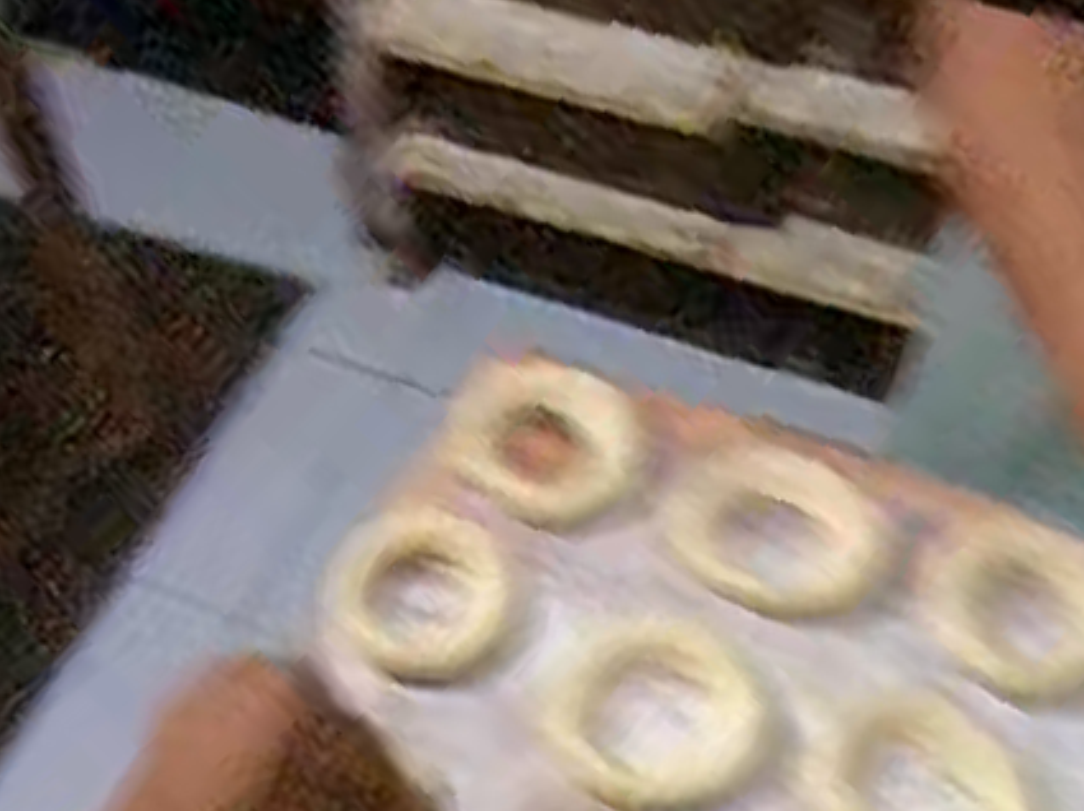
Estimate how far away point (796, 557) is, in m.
0.636
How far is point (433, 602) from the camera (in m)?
0.628
